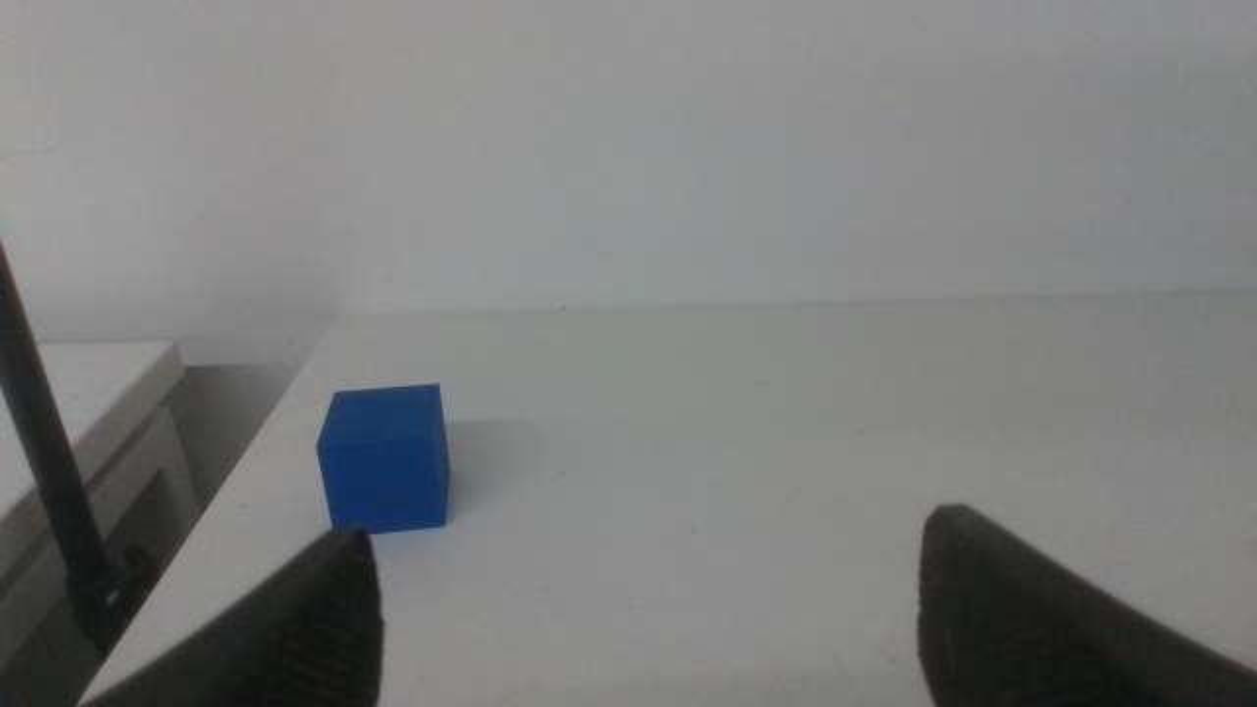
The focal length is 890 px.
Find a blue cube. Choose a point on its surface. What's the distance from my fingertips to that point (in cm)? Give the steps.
Where the fingertips would meet: at (666, 571), depth ≈ 11.9 cm
Blue cube: at (382, 440), depth ≈ 39.5 cm
Ahead = object depth − fingertip depth = 39.5 − 11.9 = 27.6 cm
Right of the fingertips ≈ -11.7 cm
Down from the fingertips ≈ 0.8 cm
Distance = √(ahead² + right² + down²) = √(27.6² + (-11.7)² + 0.8²) = 30.0 cm
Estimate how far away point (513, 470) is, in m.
0.472
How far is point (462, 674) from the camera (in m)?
0.343
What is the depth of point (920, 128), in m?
0.598
